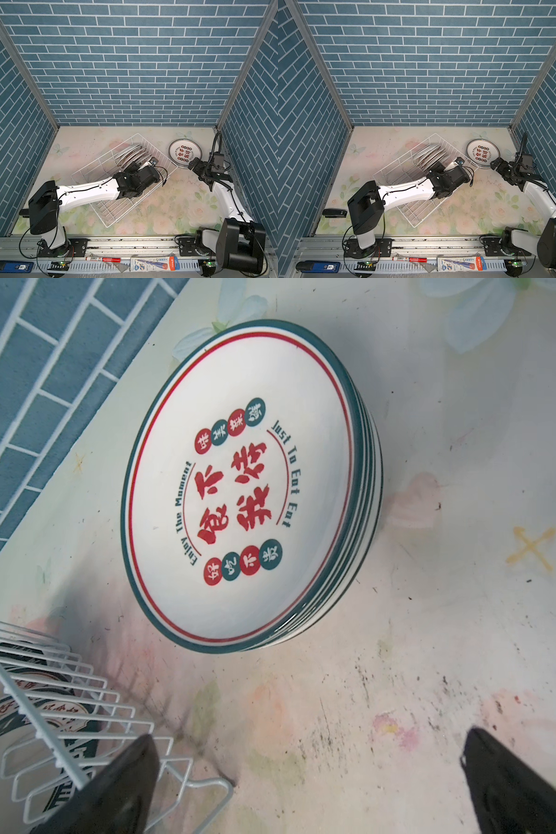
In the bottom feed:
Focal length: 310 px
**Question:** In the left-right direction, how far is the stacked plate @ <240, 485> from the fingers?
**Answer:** Left by 4.4 centimetres.

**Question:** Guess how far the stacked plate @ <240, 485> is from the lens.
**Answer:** 21.7 centimetres.

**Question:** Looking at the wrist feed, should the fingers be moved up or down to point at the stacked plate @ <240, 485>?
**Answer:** Up.

